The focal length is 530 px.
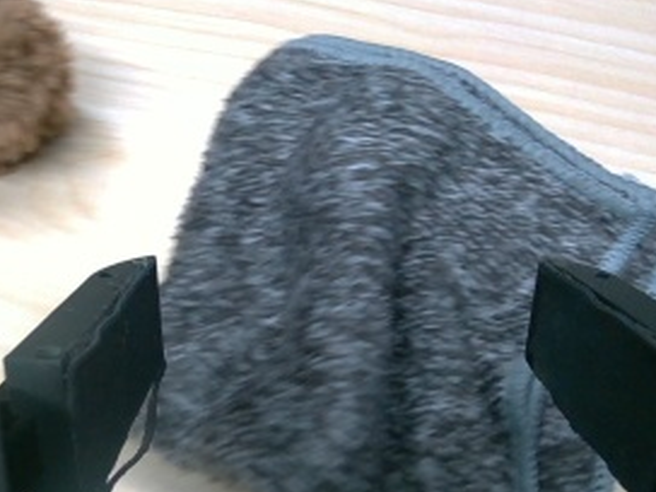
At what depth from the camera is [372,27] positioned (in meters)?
0.212

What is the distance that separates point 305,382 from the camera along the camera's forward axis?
0.391 feet

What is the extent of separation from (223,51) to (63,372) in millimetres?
169

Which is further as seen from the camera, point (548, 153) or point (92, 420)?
point (548, 153)

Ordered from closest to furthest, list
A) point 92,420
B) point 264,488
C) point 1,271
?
1. point 92,420
2. point 264,488
3. point 1,271

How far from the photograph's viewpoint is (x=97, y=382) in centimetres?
7.0

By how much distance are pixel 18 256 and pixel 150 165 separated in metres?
0.052

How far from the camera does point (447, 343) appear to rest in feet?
0.466

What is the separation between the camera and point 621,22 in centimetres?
21.6

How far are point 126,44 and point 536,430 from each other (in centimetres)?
19.6

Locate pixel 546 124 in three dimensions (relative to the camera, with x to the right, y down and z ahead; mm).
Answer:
(78, -44, 192)

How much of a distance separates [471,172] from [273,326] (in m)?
0.075

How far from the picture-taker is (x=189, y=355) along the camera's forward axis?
0.136 meters

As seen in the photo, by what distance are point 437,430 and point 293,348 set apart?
0.138ft

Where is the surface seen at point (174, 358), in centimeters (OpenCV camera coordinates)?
(-4.0, 3.0, 13.5)

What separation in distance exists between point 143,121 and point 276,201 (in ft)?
0.223

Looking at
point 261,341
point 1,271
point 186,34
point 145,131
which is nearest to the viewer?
point 261,341

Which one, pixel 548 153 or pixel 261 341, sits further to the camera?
pixel 548 153

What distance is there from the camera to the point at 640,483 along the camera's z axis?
7.2 cm

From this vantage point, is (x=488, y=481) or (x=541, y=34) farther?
(x=541, y=34)

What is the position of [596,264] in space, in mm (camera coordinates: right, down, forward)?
(78, 5, 156)

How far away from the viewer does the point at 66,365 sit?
0.063 metres

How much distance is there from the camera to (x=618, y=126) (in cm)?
19.3
